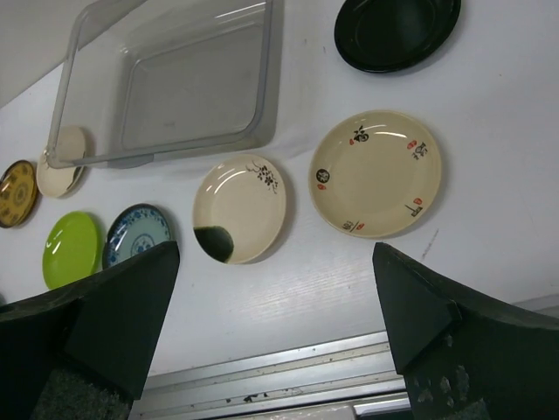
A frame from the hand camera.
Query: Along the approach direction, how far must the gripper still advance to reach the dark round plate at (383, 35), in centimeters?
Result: ~36.7 cm
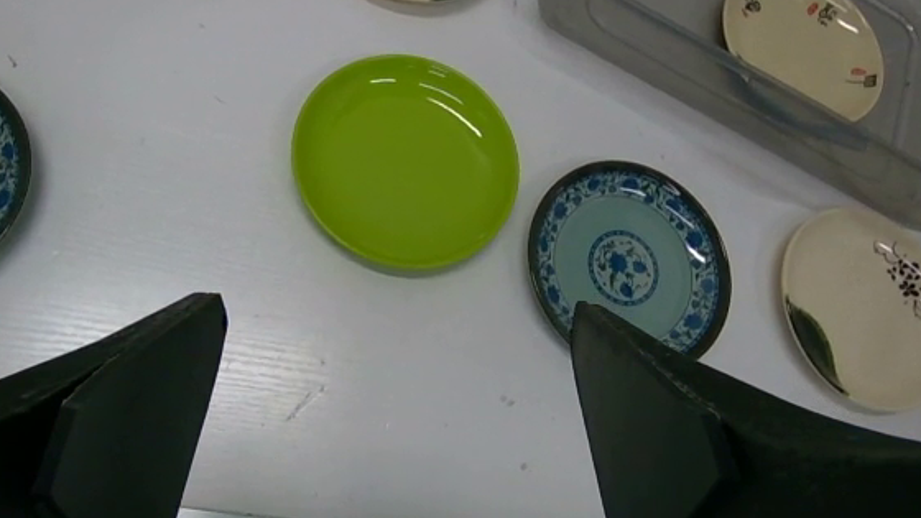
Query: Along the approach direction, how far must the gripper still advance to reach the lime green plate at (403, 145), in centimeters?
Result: ~24.4 cm
